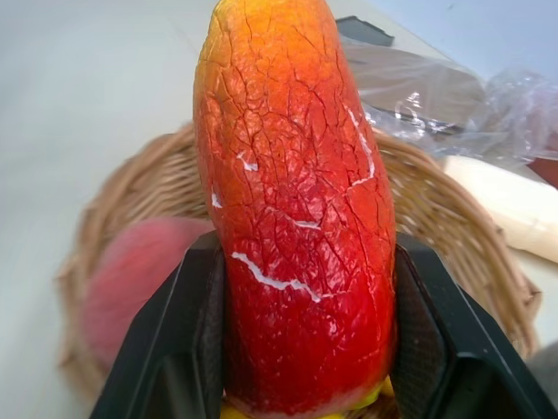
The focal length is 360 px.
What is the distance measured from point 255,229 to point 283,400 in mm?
33

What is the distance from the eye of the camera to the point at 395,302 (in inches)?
2.93

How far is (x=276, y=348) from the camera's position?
0.220 feet

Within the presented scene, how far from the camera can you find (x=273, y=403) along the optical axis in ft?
0.23

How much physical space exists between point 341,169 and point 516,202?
0.28 m

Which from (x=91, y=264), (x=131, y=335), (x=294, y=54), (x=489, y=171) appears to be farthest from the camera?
(x=489, y=171)

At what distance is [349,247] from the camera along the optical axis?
2.71 inches

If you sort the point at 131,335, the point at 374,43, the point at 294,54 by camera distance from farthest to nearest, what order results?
the point at 374,43
the point at 294,54
the point at 131,335

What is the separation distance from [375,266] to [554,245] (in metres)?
0.30

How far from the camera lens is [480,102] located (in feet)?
1.27

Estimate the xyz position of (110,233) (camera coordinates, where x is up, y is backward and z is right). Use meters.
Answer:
(-0.010, -0.152, -0.072)

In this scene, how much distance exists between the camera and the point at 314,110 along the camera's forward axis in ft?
0.25

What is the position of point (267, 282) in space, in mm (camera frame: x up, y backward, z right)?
(-14, -68, -2)

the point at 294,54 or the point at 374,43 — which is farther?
the point at 374,43

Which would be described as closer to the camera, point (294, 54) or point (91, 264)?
point (294, 54)

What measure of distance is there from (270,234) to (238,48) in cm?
4.5

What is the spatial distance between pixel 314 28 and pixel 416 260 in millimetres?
60

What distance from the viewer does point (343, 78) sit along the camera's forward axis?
85mm

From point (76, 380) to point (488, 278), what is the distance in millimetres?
184

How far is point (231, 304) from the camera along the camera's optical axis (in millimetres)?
72

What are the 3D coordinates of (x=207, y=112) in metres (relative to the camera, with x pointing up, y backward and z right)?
(0.022, -0.081, -0.016)

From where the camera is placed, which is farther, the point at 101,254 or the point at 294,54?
the point at 101,254

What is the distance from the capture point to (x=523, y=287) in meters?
0.16
